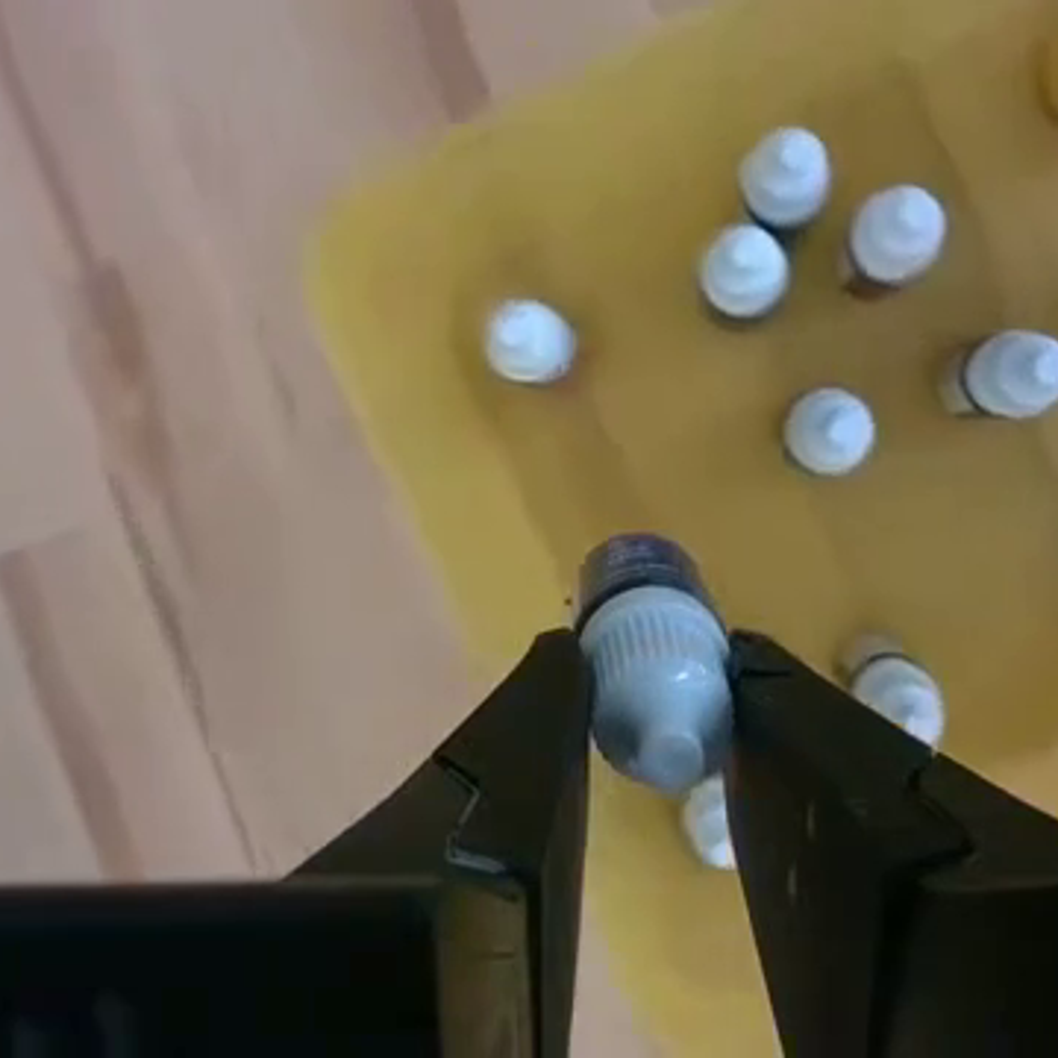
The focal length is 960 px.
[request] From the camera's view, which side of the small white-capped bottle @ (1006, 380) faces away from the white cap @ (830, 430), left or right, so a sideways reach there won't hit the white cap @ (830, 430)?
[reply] Right.
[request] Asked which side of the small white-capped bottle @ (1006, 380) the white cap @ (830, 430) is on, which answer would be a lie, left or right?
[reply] Right.
